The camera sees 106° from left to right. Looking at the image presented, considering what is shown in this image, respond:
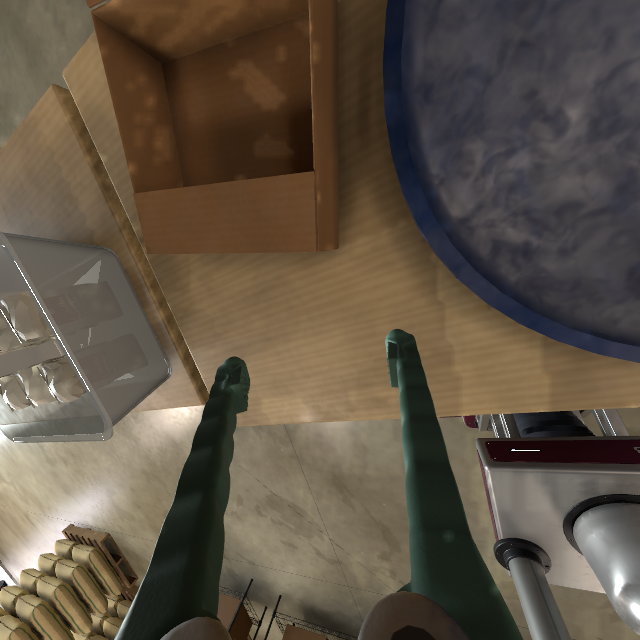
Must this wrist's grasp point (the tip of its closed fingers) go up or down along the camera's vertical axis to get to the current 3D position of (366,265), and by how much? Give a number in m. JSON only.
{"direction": "up", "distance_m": 0.116}

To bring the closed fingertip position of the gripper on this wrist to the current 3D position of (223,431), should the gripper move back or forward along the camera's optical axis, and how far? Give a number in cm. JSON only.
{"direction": "back", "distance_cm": 7.4}

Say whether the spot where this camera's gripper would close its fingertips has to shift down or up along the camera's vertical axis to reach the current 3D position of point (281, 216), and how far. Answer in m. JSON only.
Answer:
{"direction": "up", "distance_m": 0.158}

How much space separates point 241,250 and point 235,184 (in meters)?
0.082

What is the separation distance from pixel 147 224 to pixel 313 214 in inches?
10.86

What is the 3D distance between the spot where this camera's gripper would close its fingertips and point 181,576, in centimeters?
12.7

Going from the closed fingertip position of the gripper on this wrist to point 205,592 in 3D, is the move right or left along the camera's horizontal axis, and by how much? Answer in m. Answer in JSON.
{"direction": "left", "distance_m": 0.021}

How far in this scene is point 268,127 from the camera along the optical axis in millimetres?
369

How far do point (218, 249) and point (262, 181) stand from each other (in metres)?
0.114

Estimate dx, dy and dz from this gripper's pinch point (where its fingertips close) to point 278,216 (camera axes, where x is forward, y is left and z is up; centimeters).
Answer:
(13.5, 5.0, 15.9)

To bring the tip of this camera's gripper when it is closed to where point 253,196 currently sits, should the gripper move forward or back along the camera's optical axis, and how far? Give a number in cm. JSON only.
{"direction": "forward", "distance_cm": 13.7}

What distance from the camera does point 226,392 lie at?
0.425ft

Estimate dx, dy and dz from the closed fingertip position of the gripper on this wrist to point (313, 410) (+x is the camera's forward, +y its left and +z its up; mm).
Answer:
(346, 11, -167)

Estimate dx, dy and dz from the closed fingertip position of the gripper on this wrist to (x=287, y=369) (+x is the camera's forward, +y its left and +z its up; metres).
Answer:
(0.335, 0.066, -0.077)

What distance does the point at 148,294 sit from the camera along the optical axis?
0.569 m

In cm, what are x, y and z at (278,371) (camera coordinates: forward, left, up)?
(51.5, 8.9, -11.0)

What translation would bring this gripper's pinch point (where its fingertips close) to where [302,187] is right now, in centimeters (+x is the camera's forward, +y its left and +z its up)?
(11.5, 1.8, 18.5)

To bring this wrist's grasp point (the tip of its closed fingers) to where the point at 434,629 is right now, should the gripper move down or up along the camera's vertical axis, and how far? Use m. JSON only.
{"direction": "down", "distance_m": 0.019}

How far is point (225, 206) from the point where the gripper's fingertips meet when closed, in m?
0.268

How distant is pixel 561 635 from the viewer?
0.357 meters
